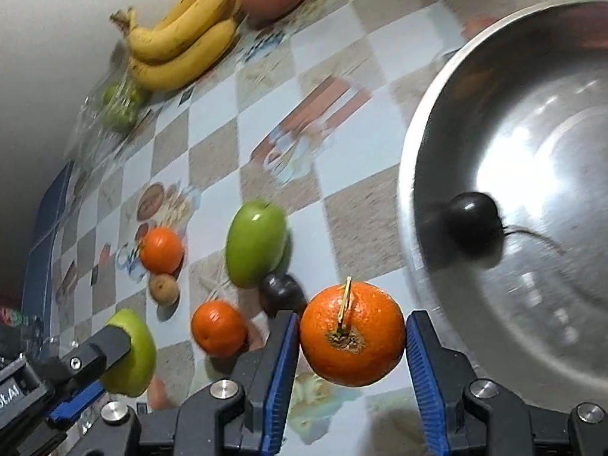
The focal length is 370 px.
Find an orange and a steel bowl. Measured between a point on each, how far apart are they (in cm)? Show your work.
Orange: pixel (358, 354), depth ~ 11.0 cm
Steel bowl: pixel (560, 138), depth ~ 17.1 cm
Offset in the image plane ~ 14.2 cm
Depth offset = 17.1 - 11.0 = 6.1 cm
Straight-line distance = sqrt(offset in the image plane**2 + depth offset**2) = sqrt(14.2**2 + 6.1**2) = 15.5 cm
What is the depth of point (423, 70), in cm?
22.6
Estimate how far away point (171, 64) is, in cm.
36.7
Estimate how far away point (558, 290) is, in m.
0.150
